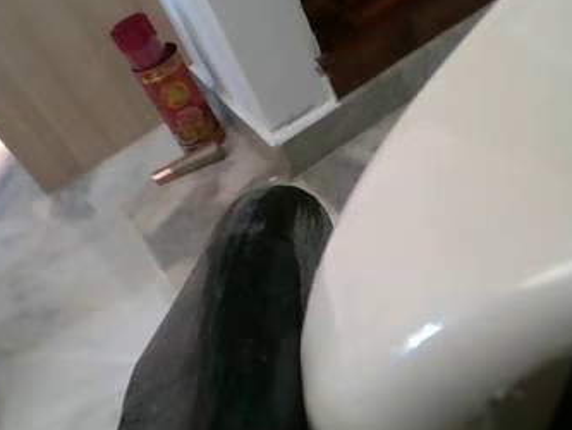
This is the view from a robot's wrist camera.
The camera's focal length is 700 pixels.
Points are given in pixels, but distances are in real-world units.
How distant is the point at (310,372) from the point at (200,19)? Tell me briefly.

Around 1.18 meters, point to point.

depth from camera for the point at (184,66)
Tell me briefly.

It's roughly 1.34 meters from the lens.

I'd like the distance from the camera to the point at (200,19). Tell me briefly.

Approximately 1.18 meters.

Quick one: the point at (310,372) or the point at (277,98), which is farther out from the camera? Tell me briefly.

The point at (277,98), I'd say.

